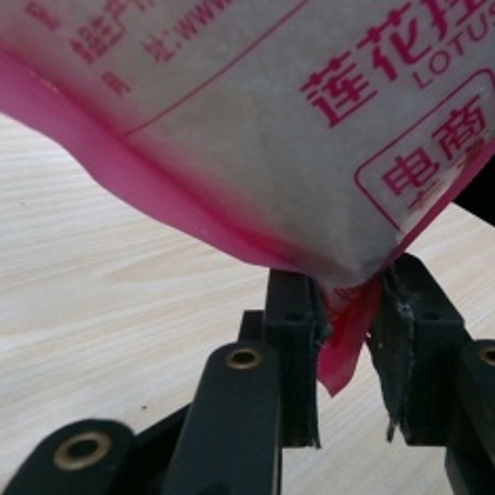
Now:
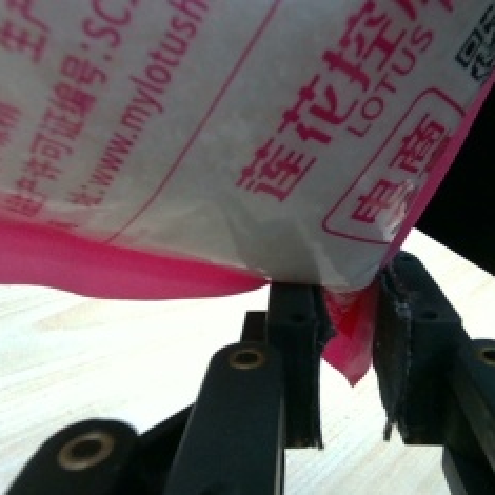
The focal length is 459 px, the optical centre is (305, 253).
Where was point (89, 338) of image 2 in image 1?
[155, 288]
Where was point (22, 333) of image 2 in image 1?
[97, 283]
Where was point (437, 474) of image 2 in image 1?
hidden
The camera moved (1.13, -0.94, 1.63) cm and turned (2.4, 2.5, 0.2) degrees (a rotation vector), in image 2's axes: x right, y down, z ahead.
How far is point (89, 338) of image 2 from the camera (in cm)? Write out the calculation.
Match in image 1: (155, 288)
Lens distortion: small
Without the rotation = (155, 288) rotated by (-2.4, -2.5, -0.2) degrees = (132, 309)
Disparity in x = 132 - 89 = 43 px
Pixels from centre = 132 - 305 = -173 px
Depth = (focal length · move right - pixels from centre · move ahead) / disparity = (459 · 1.13 - (-173) · 1.63) / 43 = (518.67 - (-281.99)) / 43 = 800.66 / 43 = 18.6 cm
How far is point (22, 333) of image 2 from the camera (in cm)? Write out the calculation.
Match in image 1: (97, 283)
Lens distortion: small
Without the rotation = (97, 283) rotated by (-2.4, -2.5, -0.2) degrees = (72, 304)
Disparity in x = 72 - 22 = 50 px
Pixels from centre = 72 - 305 = -233 px
Depth = (focal length · move right - pixels from centre · move ahead) / disparity = (459 · 1.13 - (-233) · 1.63) / 50 = (518.67 - (-379.79)) / 50 = 898.46 / 50 = 18.0 cm
